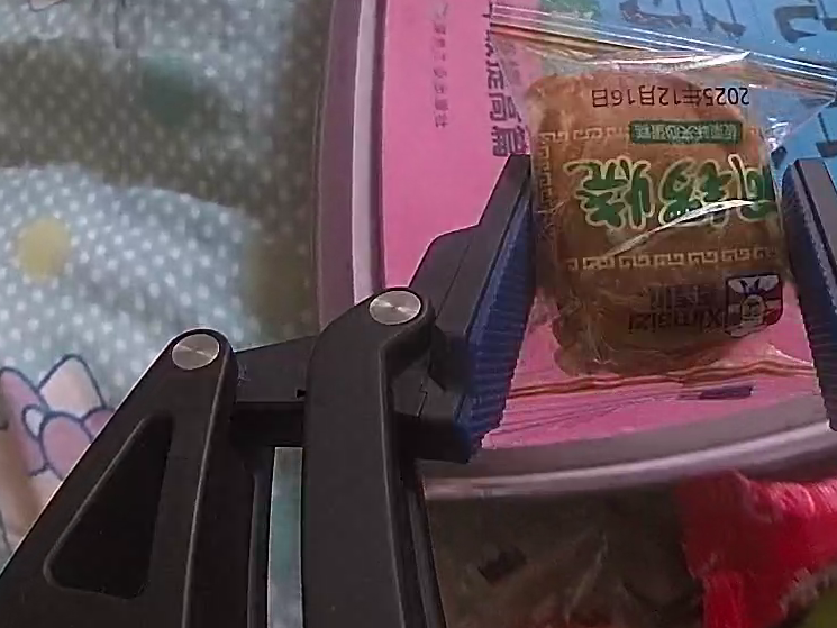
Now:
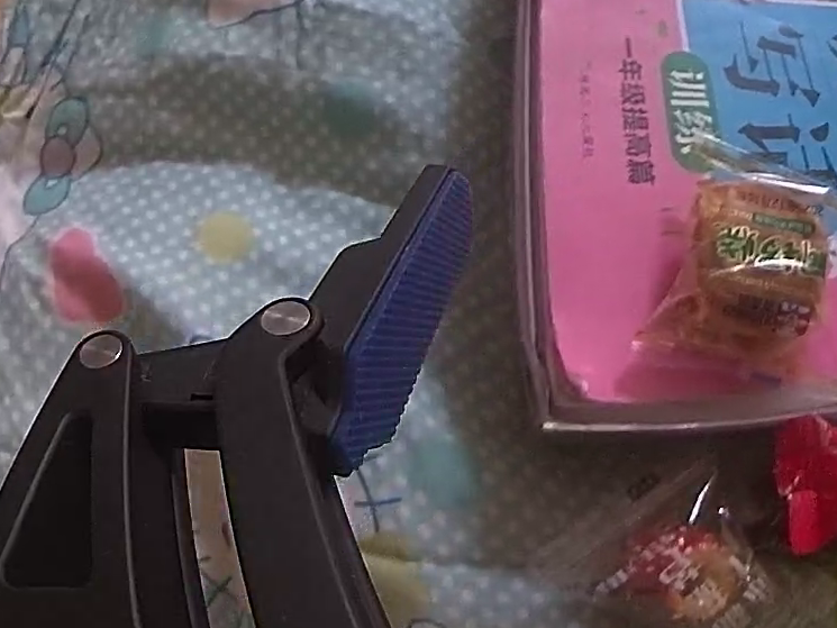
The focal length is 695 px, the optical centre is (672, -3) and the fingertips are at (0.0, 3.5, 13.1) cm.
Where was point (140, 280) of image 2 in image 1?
out of view
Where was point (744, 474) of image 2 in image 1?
[655, 534]
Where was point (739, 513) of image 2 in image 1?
[647, 590]
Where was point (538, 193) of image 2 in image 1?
[376, 176]
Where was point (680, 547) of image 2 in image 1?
out of view
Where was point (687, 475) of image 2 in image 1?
[564, 549]
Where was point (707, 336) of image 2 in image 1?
[590, 350]
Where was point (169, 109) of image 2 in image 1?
out of view
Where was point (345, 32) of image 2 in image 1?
out of view
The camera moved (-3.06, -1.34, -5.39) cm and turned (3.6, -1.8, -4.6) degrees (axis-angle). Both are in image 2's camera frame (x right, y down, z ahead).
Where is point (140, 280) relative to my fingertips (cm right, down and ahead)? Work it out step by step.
Same point in image 1: out of view, so can't triangulate
Estimated depth ≈ 14.4 cm
Right of the camera ≈ -15.3 cm
Down from the camera ≈ 8.2 cm
Offset = (right, down, depth) - fingertips = (-15.3, 8.2, 14.4) - (0.0, 3.5, 13.1) = (-15.3, 4.7, 1.3) cm
Between the fingers? no
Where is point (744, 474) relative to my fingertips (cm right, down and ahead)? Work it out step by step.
Same point in image 1: (655, 534)
Lens distortion: too large to triangulate
Estimated depth ≈ 15.8 cm
Right of the camera ≈ 2.0 cm
Down from the camera ≈ 13.1 cm
Offset = (right, down, depth) - fingertips = (2.0, 13.1, 15.8) - (0.0, 3.5, 13.1) = (2.0, 9.6, 2.7) cm
Between the fingers? no
